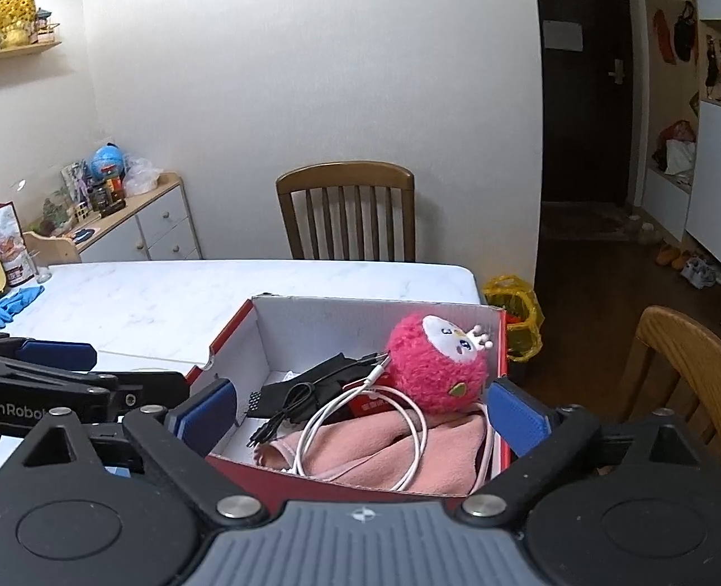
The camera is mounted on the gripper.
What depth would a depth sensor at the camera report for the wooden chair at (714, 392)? 36.9 cm
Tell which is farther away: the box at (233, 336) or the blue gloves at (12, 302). the blue gloves
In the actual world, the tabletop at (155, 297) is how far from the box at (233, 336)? 38.5 cm
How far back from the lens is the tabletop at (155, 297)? 71.0 cm
